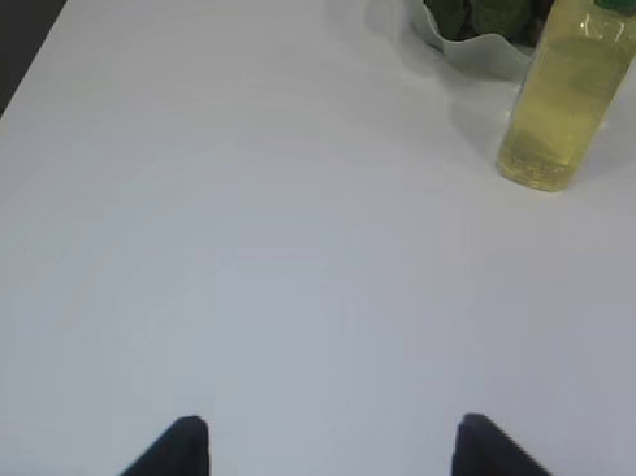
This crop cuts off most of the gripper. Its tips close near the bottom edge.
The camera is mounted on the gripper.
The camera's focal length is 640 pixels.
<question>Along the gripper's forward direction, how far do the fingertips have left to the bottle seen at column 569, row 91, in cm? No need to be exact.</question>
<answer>36 cm</answer>
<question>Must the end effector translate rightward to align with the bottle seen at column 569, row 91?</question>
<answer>yes</answer>
